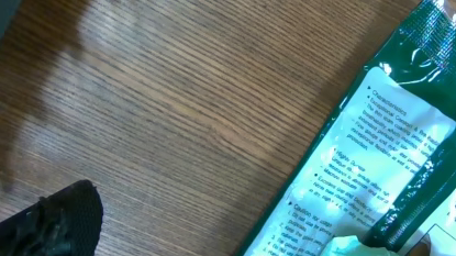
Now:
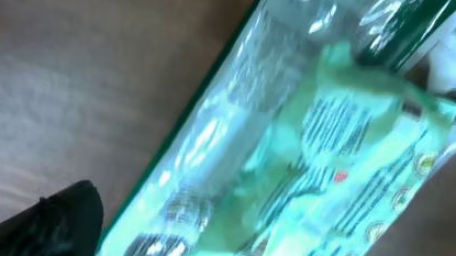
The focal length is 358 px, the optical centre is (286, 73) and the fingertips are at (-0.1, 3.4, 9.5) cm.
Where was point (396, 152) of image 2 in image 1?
out of view
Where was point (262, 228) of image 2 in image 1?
out of view
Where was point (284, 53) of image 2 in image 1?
[303, 233]
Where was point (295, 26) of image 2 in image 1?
[313, 211]
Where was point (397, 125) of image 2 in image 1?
out of view
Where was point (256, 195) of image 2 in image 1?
out of view
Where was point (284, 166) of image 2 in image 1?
out of view
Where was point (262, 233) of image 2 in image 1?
out of view
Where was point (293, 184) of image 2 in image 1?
out of view
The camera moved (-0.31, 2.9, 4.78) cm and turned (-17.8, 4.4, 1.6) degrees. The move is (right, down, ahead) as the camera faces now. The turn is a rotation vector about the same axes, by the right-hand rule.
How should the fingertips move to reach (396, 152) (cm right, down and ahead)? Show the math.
Same point in image 1: out of view, so can't triangulate
Depth ≈ 14.2 cm
Right of the camera = (x - centre x) * depth / focal length = (396 - 286) * 14.2 / 358 = 4.4 cm
Down from the camera = (y - centre y) * depth / focal length = (152 - 73) * 14.2 / 358 = 3.1 cm
Offset = (right, down, depth) - fingertips = (4.4, 3.1, 14.2) - (-0.1, 3.4, 9.5) = (4.5, -0.3, 4.7) cm
Would closing now pinch that exact spot? no
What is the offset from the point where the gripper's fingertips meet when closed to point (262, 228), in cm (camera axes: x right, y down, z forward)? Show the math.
Same point in image 1: out of view, so can't triangulate
Depth ≈ 15.0 cm
Right of the camera = (x - centre x) * depth / focal length = (262 - 286) * 15.0 / 358 = -1.0 cm
Down from the camera = (y - centre y) * depth / focal length = (228 - 73) * 15.0 / 358 = 6.5 cm
Offset = (right, down, depth) - fingertips = (-1.0, 6.5, 15.0) - (-0.1, 3.4, 9.5) = (-0.9, 3.1, 5.5) cm
Would closing now pinch that exact spot? no
